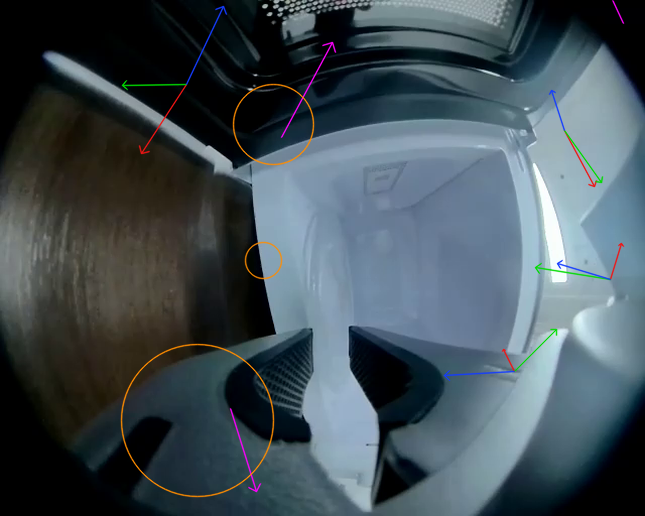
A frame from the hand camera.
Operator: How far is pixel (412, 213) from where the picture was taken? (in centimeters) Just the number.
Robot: 32.6
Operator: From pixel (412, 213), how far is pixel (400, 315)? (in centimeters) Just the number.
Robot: 25.7
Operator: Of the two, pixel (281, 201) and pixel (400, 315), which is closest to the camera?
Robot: pixel (281, 201)
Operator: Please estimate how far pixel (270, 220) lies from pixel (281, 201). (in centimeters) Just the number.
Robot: 1.7
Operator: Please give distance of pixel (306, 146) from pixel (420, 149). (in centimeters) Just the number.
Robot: 8.2
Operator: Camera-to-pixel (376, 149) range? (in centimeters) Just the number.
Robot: 9.0
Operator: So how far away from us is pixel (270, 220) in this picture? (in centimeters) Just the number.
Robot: 11.0
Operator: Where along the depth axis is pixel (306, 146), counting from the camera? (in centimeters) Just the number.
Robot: 9.1
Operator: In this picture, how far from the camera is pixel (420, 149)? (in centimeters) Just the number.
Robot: 8.7
